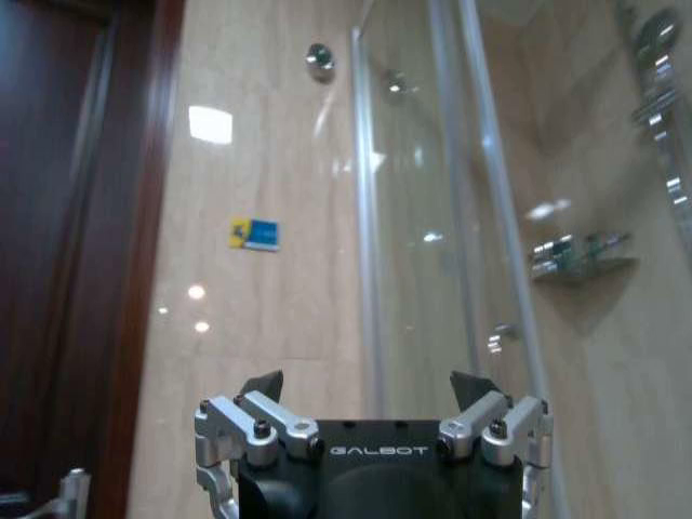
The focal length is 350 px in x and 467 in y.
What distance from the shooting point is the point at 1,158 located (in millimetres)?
870

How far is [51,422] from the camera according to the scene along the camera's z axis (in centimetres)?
77.7
